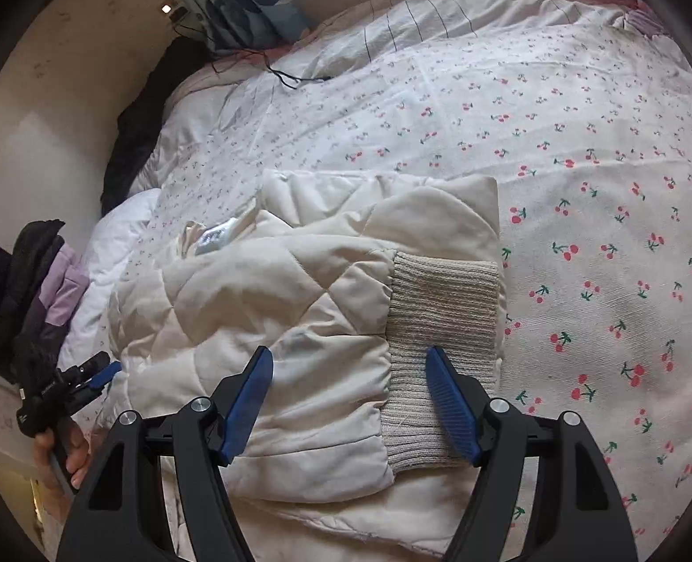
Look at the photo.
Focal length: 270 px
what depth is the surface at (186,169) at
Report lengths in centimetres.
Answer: Approximately 46.4 cm
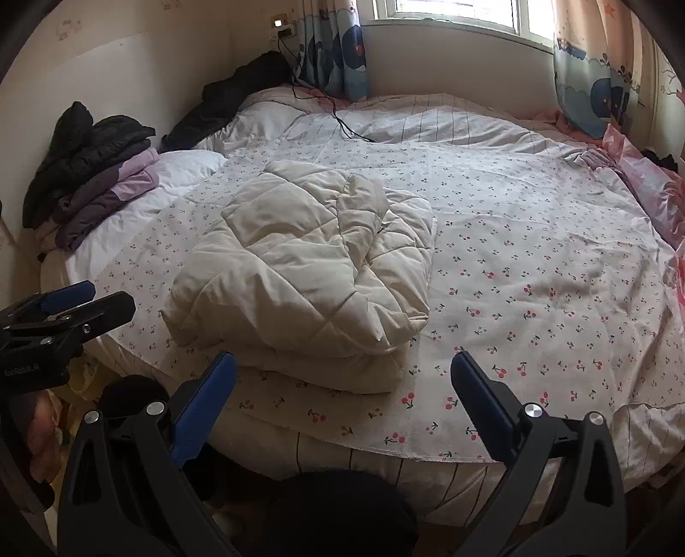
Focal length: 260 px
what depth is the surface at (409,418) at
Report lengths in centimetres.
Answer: Approximately 21.8 cm
